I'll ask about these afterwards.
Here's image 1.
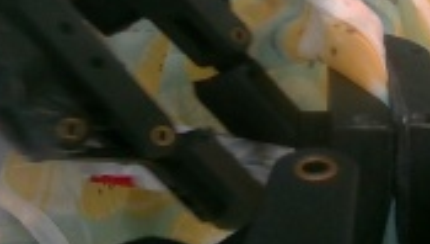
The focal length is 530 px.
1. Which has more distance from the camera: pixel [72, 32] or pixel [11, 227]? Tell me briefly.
Farther: pixel [11, 227]
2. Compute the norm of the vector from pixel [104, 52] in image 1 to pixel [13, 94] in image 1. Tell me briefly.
0.7 inches or so.
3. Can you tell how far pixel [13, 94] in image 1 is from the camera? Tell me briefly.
Approximately 4.0 inches.
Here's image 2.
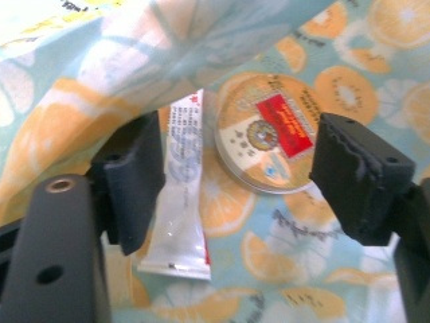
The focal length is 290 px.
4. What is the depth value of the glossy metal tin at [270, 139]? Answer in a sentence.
I'd say 6.3 inches.
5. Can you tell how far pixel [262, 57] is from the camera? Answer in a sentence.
It's about 8.0 inches away.
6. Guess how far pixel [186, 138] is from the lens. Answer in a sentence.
It's about 6.3 inches away.
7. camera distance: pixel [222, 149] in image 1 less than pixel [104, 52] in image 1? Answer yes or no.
no
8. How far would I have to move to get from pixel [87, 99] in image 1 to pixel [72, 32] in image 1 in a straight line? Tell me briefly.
Around 0.5 inches.
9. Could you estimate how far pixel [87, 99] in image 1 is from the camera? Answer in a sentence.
The camera is 4.3 inches from pixel [87, 99] in image 1.
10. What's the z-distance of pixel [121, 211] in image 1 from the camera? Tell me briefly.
Roughly 9.2 inches from the viewpoint.
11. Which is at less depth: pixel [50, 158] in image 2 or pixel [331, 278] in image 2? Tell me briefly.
Should be pixel [50, 158] in image 2.
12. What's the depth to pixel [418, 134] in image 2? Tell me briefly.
7.8 inches.
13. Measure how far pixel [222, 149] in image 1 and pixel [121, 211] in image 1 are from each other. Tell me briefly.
Roughly 4.3 inches.
